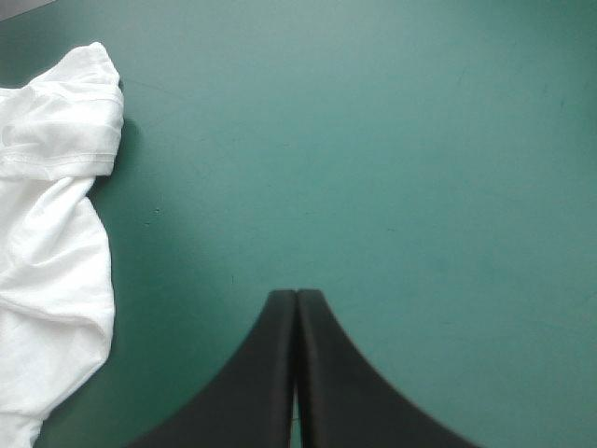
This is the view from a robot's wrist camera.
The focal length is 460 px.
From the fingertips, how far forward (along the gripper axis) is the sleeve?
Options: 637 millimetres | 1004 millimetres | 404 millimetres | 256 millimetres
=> 256 millimetres
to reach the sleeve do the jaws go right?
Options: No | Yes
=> No
